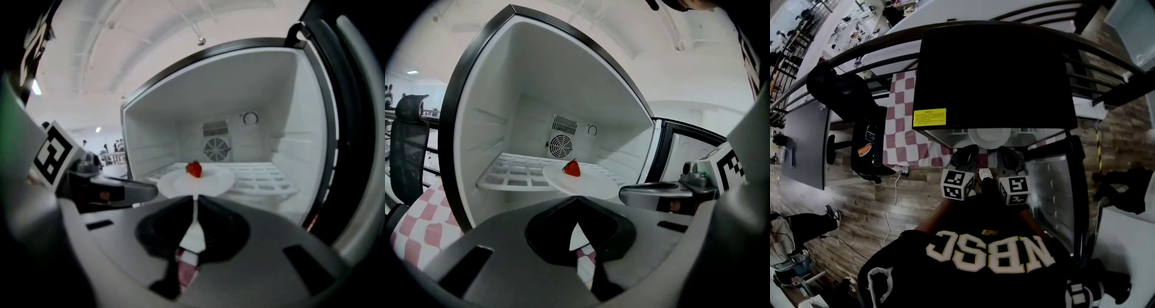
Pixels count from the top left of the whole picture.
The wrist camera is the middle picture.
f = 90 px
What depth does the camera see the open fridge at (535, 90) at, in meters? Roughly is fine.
Around 0.19 m.
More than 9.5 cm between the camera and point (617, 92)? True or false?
True.
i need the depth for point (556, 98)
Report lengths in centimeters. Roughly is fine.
Around 22 cm.
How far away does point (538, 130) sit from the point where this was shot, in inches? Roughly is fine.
Around 10 in.
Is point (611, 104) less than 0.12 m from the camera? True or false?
False.
